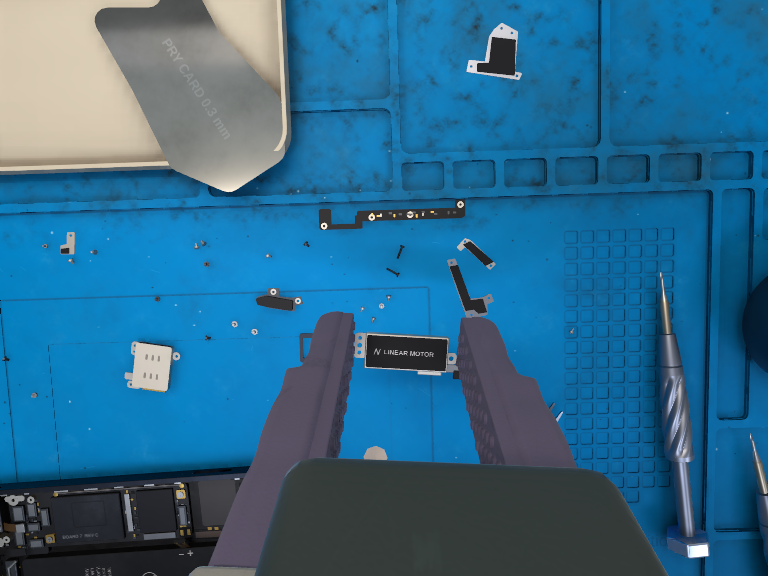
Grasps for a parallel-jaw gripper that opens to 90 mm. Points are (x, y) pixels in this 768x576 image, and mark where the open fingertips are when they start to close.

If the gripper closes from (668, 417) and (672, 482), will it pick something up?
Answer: No

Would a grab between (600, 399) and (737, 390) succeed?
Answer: Yes

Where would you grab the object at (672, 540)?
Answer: [[631, 413], [708, 408]]

